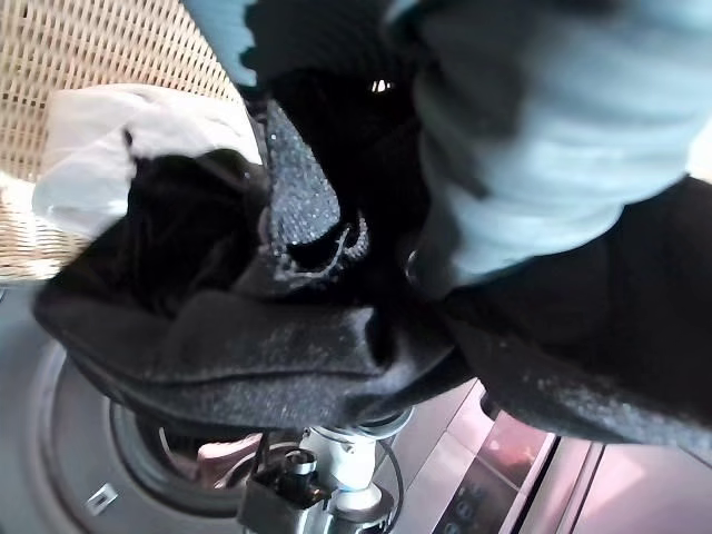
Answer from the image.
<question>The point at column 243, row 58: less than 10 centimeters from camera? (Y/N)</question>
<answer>Y</answer>
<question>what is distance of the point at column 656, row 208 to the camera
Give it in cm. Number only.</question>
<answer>7.3</answer>
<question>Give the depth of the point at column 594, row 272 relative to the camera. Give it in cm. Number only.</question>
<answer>7.7</answer>
